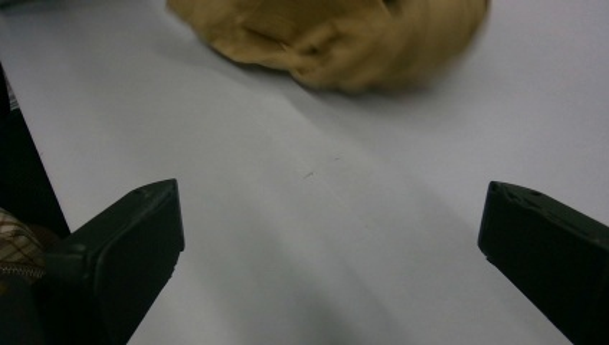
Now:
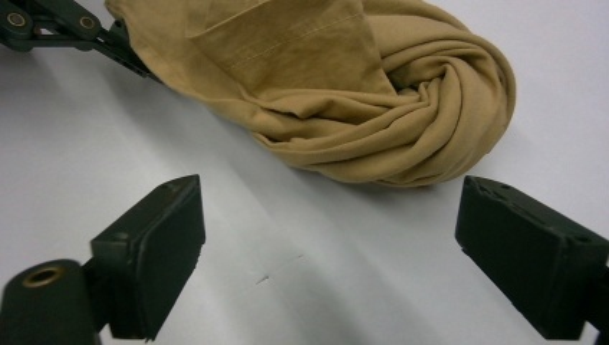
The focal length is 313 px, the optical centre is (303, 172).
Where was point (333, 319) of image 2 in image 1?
[362, 211]
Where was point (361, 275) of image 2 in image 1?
[382, 182]
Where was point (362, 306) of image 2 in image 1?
[384, 202]
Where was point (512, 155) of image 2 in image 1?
[498, 99]
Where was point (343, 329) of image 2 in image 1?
[370, 218]
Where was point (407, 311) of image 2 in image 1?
[419, 204]
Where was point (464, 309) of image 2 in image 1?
[463, 203]
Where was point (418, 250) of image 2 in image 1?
[426, 165]
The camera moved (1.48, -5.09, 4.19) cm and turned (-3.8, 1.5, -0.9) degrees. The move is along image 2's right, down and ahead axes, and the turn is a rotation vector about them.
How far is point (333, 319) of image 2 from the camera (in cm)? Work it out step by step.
Match in image 1: (362, 211)
Lens distortion: small
Corrected for the turn = (362, 211) rotated by (3.8, -1.5, 0.9) degrees = (353, 191)
Disparity in y = 191 − 319 = -128 px
Pixels from centre = 191 − 172 = 19 px
Depth = (focal length × move down − pixels from centre × move ahead) ÷ disparity = (313 × (-5.09) − 19 × 4.19) ÷ (-128) = (-1593.17 − 79.61) ÷ (-128) = -1672.78 ÷ (-128) = 13.1 cm
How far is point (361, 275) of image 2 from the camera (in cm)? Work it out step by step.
Match in image 1: (382, 182)
Lens distortion: small
Corrected for the turn = (382, 182) rotated by (3.8, -1.5, 0.9) degrees = (373, 162)
Disparity in y = 162 − 275 = -113 px
Pixels from centre = 162 − 172 = -10 px
Depth = (focal length × move down − pixels from centre × move ahead) ÷ disparity = (313 × (-5.09) − (-10) × 4.19) ÷ (-113) = (-1593.17 − (-41.9)) ÷ (-113) = -1551.27 ÷ (-113) = 13.7 cm
